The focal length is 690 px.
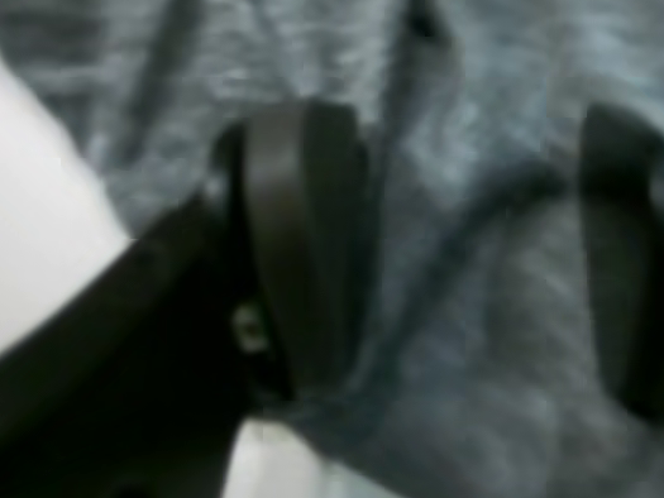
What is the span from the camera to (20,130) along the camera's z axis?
12.6cm

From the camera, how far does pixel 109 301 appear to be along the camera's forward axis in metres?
0.079

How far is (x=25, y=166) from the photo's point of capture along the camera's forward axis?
0.417 feet

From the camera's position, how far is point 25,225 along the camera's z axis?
5.04 inches
